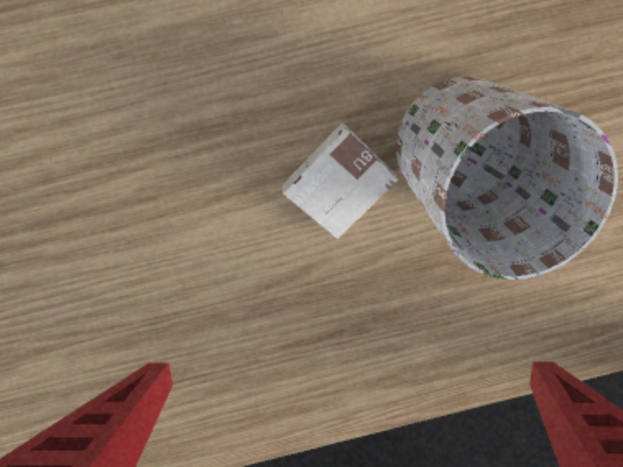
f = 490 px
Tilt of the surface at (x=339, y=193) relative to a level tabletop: 0°
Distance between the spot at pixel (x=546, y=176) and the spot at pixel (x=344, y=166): 150 millimetres
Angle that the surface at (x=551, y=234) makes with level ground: 90°
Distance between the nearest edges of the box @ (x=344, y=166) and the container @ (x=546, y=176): 6 millimetres
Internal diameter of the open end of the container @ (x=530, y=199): 102 millimetres
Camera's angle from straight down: 25°
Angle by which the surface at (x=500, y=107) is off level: 90°
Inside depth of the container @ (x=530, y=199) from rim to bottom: 123 millimetres
